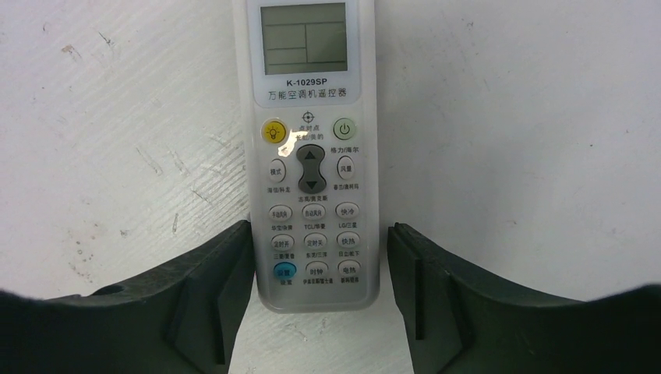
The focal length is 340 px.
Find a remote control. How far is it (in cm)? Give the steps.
Location: (306, 58)
Edges: (246, 157), (376, 152)
Span in pixels = √((376 − 246)² + (157 − 152)²) = 130 px
Physical span ≈ 4.8 cm
Depth = focal length × physical span / span in pixels = 340 × 4.8 / 130 = 12.6 cm
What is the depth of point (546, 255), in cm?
15.4
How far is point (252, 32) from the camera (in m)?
0.118
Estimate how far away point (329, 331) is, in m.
0.160
